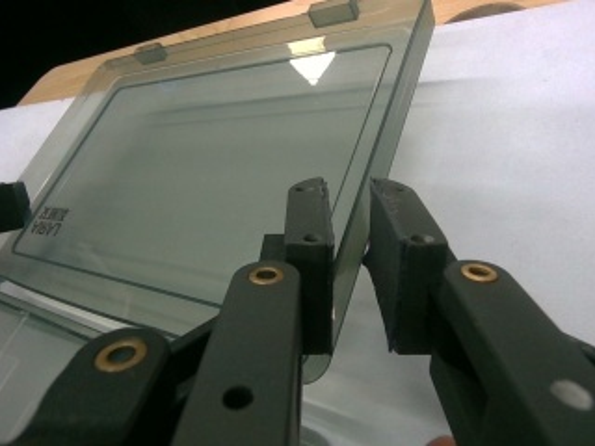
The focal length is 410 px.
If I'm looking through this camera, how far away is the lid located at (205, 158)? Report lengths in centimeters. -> 19.2 cm
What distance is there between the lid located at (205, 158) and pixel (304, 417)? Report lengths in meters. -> 0.123 m
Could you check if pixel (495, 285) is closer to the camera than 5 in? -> Yes
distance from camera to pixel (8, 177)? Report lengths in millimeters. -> 334 mm
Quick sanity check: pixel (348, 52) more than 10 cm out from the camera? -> Yes
